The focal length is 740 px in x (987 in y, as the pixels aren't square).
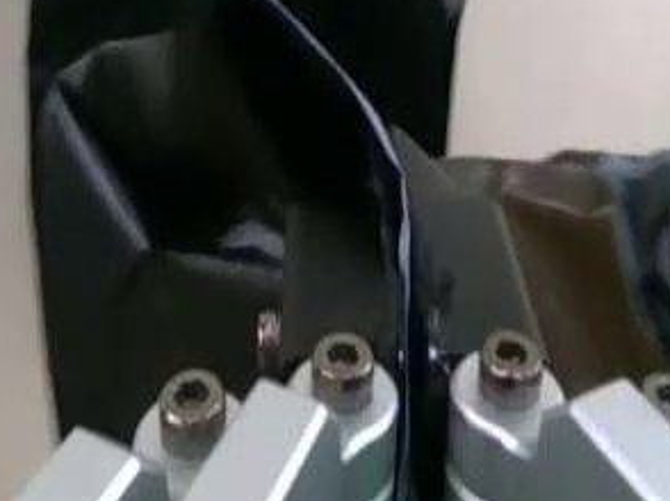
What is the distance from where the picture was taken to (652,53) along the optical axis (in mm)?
622

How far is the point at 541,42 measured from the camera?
1.880 ft

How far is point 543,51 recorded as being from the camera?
1.888ft

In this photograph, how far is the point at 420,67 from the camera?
1.349 feet

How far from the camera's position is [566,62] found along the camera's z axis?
58.9cm

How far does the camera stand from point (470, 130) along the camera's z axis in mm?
574

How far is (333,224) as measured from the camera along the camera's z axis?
0.119 m
